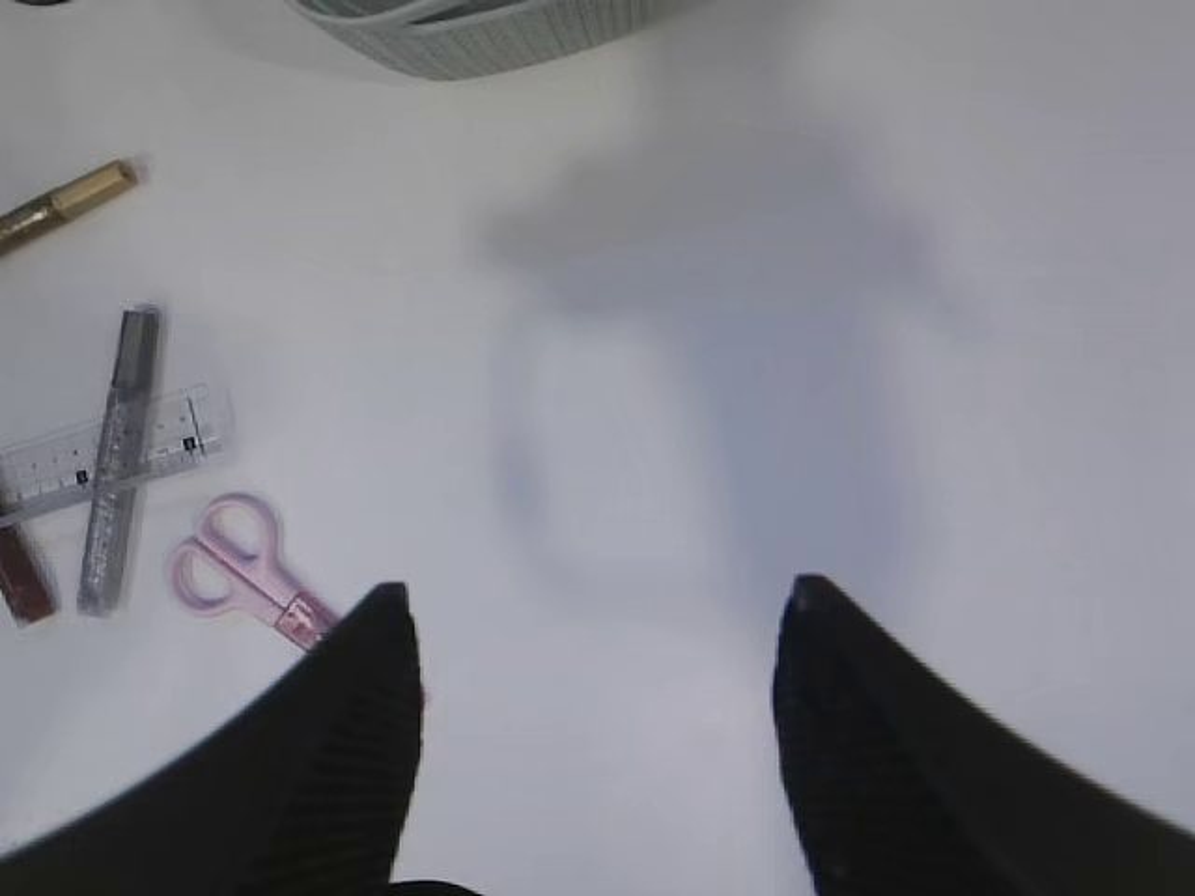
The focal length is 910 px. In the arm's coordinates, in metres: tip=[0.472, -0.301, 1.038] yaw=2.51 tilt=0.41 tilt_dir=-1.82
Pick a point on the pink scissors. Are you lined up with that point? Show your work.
Pink scissors: at (232, 570)
Going straight down, the gripper lands at: (678, 444)
Offset right in the image ≈ -0.189 m
Offset up in the image ≈ -0.054 m
Image right, in the arm's axes = (cos(yaw), sin(yaw)) = (cos(2.51), sin(2.51)) = (-0.807, 0.590)
Image up, in the arm's axes = (-sin(yaw), cos(yaw)) = (-0.590, -0.807)
Move = offset right * image right + offset up * image up = -0.189 * (-0.807, 0.590) + (-0.054) * (-0.590, -0.807) = (0.184, -0.068) m
New position = tip + move = (0.472, -0.301) + (0.184, -0.068) = (0.656, -0.369) m
Length of the move = sqrt(0.184^2 + (-0.068)^2) = 0.196 m
Lined up (within 0.02 m)? 0.196 >= 0.02, so no
